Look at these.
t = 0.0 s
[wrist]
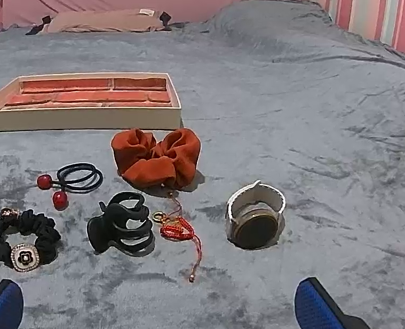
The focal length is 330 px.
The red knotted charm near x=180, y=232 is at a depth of 28.8 centimetres.
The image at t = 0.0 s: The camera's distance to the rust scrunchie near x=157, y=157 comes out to 34.4 centimetres.
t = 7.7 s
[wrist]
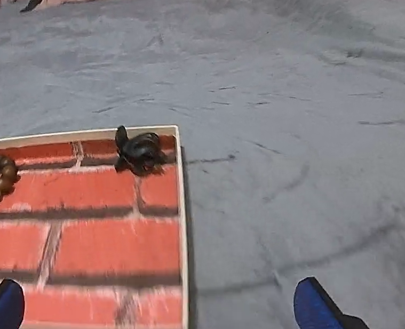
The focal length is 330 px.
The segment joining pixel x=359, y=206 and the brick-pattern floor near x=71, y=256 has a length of 28.6 centimetres.
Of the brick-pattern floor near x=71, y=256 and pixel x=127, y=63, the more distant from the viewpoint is pixel x=127, y=63.
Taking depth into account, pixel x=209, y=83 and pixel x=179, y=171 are 26.9 centimetres apart.
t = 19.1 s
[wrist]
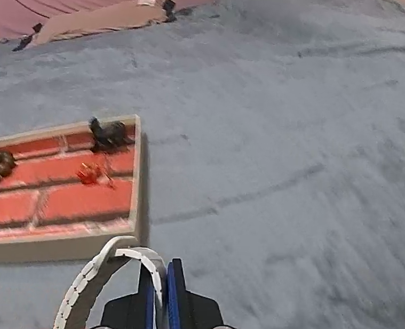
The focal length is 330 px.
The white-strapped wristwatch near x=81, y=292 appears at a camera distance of 11.2 centimetres.
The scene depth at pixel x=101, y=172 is 39.9 centimetres.
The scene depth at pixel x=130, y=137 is 46.6 centimetres.
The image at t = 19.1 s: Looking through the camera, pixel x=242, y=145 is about 43.7 centimetres away.
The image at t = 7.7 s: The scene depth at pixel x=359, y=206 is 31.4 centimetres.
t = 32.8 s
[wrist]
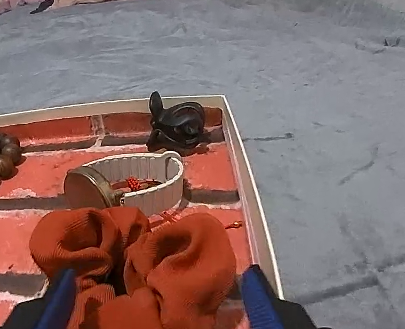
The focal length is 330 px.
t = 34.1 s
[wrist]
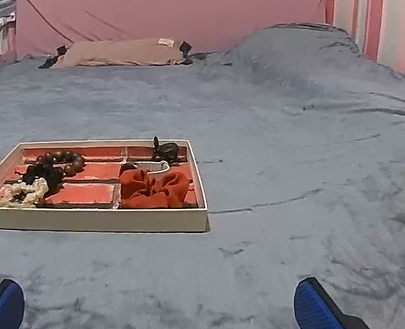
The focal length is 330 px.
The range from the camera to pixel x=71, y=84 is 114.9 centimetres.
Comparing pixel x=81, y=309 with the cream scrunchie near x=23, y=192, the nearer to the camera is pixel x=81, y=309.
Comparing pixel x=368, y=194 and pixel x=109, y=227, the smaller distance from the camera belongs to pixel x=109, y=227.
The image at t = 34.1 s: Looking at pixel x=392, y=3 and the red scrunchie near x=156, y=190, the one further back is pixel x=392, y=3.
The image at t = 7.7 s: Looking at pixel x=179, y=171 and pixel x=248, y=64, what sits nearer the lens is pixel x=179, y=171.
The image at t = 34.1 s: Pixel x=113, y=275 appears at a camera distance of 33.0 centimetres.
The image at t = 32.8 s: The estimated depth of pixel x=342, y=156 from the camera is 27.9 centimetres.
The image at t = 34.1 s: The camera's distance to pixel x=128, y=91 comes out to 106.3 centimetres.
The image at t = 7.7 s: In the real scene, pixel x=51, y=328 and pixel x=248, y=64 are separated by 56.0 centimetres, point to point.
